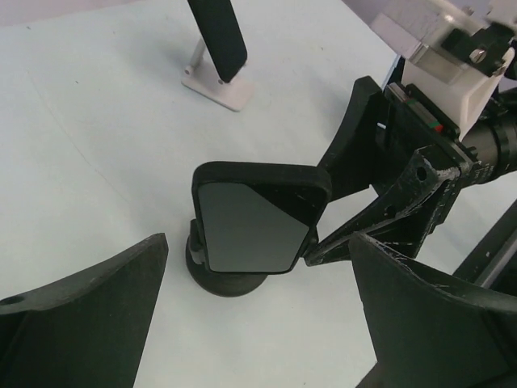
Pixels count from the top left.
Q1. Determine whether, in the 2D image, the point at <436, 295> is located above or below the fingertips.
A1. below

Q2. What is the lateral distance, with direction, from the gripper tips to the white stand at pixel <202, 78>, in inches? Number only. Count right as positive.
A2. -3.7

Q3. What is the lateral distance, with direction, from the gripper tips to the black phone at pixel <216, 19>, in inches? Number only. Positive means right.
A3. -2.3

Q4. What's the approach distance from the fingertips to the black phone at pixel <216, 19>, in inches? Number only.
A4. 14.5

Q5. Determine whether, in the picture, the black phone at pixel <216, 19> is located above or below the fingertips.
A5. above

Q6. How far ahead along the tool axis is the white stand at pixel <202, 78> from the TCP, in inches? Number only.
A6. 15.8

